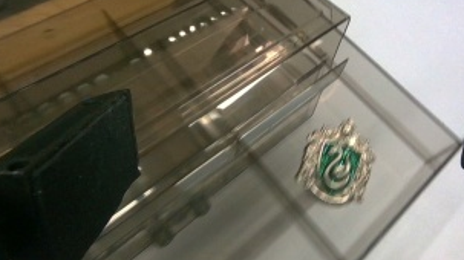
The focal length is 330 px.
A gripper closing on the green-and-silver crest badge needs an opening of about 49mm.
